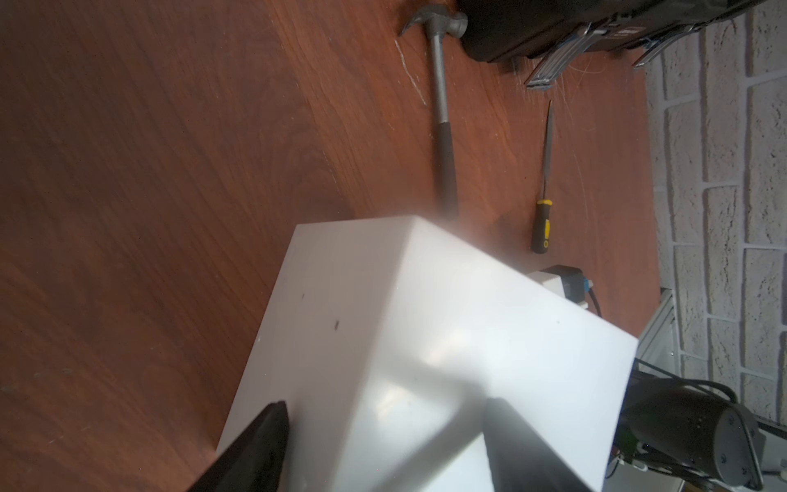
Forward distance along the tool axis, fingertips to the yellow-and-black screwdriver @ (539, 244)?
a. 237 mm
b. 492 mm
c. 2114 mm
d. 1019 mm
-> a. 237 mm
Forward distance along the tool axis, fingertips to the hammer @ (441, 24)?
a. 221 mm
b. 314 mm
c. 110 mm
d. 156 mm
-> a. 221 mm
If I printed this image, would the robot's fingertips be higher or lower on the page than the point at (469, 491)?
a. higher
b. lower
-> a. higher
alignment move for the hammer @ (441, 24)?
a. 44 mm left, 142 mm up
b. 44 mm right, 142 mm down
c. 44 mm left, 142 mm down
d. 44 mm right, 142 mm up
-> d. 44 mm right, 142 mm up
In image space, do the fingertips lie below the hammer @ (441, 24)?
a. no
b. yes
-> b. yes
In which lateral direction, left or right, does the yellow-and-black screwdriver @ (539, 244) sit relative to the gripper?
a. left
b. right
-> b. right
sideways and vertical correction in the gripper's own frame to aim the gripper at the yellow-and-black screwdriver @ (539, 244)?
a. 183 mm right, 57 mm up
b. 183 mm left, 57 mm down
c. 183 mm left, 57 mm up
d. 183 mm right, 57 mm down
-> d. 183 mm right, 57 mm down
